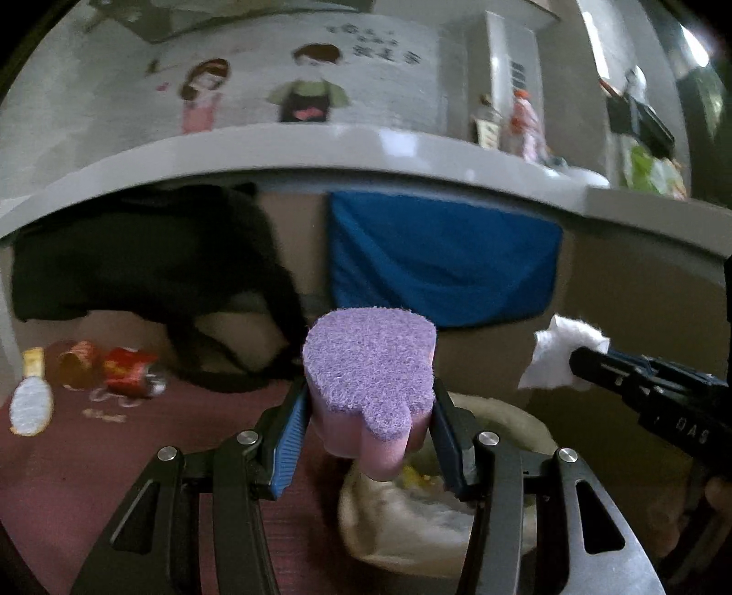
Prompt: How far away does the crushed red can at (131,371) sit from the point where this was shot? No need to be exact.
Response: 268 mm.

Prompt: Are the camera and the blue cloth less than 490 mm apart? Yes or no?
Response: Yes.

Prompt: How far does the spot at pixel (452,189) lie from the point of view of this shot? No need to be exact.
Response: 326 mm.

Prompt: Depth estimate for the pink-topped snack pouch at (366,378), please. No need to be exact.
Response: I can't see the pink-topped snack pouch here.

